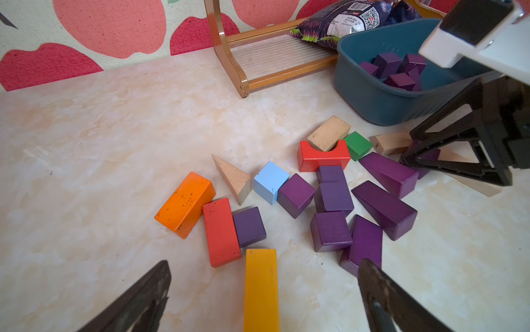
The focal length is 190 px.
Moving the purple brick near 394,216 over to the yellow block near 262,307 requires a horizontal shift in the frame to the left.
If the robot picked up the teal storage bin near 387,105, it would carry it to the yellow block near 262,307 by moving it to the left in the frame.
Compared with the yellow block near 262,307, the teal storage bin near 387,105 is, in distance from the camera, farther.
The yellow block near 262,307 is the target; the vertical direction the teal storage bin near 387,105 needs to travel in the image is down.
